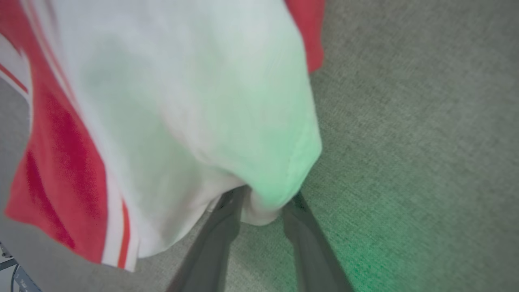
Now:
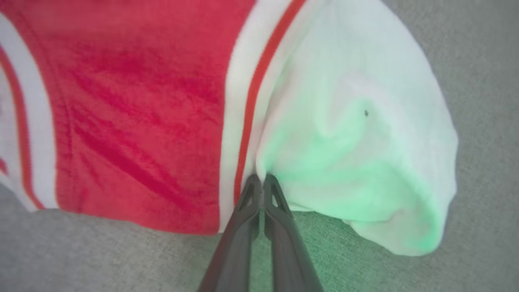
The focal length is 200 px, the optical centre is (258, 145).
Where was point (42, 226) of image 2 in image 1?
out of view
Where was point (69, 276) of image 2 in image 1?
out of view
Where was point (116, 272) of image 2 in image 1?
out of view
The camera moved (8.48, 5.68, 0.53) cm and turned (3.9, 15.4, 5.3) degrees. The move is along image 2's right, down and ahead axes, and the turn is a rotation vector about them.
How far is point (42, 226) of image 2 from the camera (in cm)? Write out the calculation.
Same point in image 1: out of view, so can't triangulate
Depth by eye ≈ 8.9 cm
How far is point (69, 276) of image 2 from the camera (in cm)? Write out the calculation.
Same point in image 1: out of view, so can't triangulate
Depth by eye ≈ 9.0 cm
